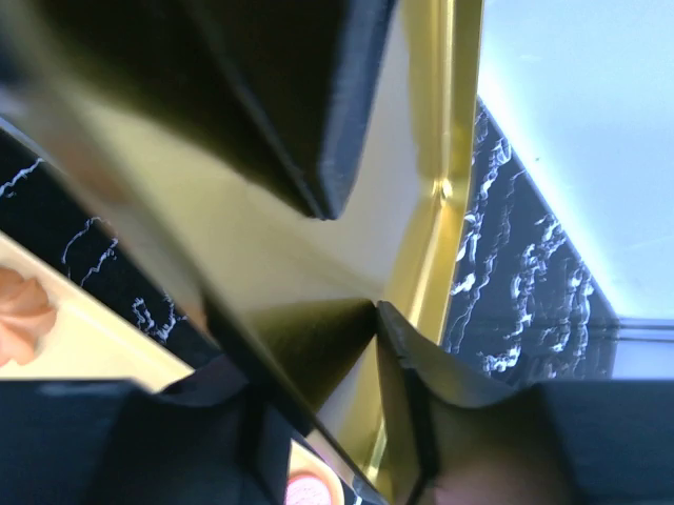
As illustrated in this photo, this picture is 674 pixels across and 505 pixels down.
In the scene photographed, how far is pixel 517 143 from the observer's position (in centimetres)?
48.7

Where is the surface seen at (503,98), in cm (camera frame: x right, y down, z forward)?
(18.5, -18.1, 46.6)

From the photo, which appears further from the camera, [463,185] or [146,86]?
[463,185]

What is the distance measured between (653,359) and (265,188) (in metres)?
0.738

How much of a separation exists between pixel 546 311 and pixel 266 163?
49.8 centimetres

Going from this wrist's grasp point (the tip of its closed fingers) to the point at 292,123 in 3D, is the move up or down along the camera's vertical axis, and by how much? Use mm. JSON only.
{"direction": "up", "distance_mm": 37}

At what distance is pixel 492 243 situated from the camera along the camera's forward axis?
16.97 inches

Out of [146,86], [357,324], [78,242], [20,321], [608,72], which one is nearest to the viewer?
[146,86]

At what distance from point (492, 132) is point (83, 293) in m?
0.421

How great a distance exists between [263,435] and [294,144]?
57 millimetres

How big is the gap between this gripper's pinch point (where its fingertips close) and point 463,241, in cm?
28.0

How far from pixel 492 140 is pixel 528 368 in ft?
0.837

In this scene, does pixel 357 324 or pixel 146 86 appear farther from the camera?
pixel 357 324

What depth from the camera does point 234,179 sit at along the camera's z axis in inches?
2.89

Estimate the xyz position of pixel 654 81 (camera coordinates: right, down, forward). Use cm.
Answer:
(29.9, -16.8, 39.0)

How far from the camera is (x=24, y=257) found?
17.9cm

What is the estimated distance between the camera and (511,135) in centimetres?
48.0

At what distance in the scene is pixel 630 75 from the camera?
39.5 cm

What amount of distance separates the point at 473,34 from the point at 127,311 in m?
0.216

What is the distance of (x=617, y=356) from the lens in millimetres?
623

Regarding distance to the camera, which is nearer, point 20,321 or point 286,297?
point 286,297

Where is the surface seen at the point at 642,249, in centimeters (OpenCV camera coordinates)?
(40.6, -1.0, 54.9)

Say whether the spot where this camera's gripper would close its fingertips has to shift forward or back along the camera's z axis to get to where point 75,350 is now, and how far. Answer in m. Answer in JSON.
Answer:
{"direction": "forward", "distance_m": 0.044}

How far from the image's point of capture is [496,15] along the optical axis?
0.406 metres

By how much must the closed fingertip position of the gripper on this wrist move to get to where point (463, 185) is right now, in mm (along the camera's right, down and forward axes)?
(72, -61, 88)

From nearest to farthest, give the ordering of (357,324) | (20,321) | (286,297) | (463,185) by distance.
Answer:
(286,297), (357,324), (20,321), (463,185)

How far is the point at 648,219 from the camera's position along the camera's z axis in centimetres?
50.9
